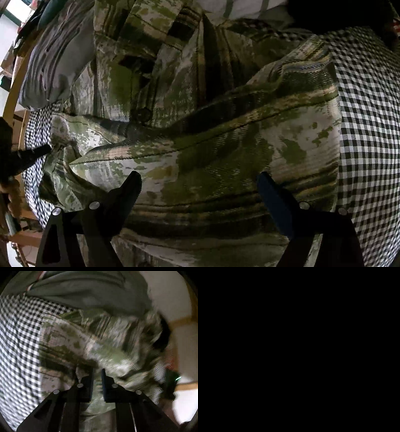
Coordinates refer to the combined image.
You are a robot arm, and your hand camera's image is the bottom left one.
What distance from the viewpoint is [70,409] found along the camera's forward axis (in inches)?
1.84

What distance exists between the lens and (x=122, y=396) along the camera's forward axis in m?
0.063

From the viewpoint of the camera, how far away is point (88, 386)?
0.259 feet

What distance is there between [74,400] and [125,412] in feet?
0.150

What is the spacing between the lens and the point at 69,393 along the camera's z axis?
0.066 meters

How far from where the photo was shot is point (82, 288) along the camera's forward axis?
11.4 cm

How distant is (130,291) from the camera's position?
151 mm

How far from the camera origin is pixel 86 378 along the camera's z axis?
9.4cm

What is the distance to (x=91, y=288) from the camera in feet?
0.393

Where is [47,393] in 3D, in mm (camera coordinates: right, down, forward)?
(-103, 85, 113)

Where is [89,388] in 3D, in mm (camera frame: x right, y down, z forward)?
(-10, 39, 76)
